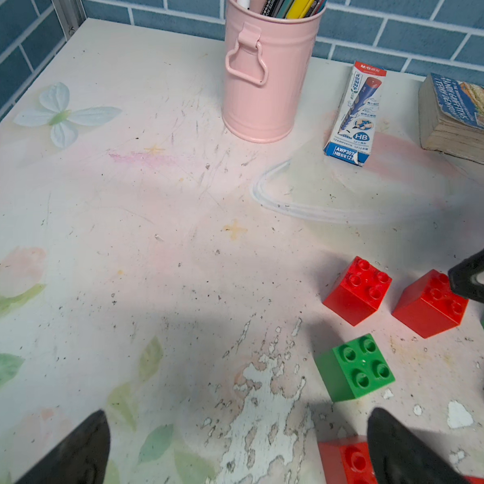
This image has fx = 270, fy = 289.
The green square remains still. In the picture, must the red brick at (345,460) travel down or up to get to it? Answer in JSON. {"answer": "up"}
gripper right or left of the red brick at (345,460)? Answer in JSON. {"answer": "left"}
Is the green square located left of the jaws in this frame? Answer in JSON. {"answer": false}
